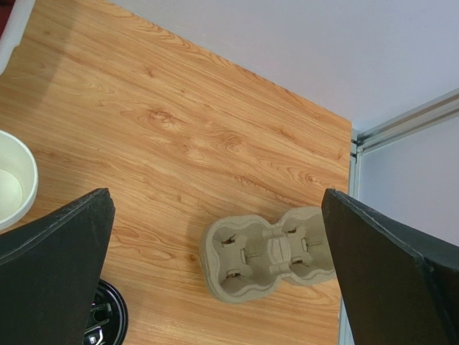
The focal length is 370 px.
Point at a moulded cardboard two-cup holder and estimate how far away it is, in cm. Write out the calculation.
Location: (256, 252)
Edge pixels: (256, 215), (273, 291)
Apparent size = sqrt((273 - 256)^2 + (291 - 215)^2) = 78 px
Physical size ≈ 9.8 cm
Distance from the camera = focal length * physical size / apparent size = 370 * 9.8 / 78 = 46.5 cm
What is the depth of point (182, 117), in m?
0.564
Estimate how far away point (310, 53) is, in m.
0.582
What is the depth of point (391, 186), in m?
0.671
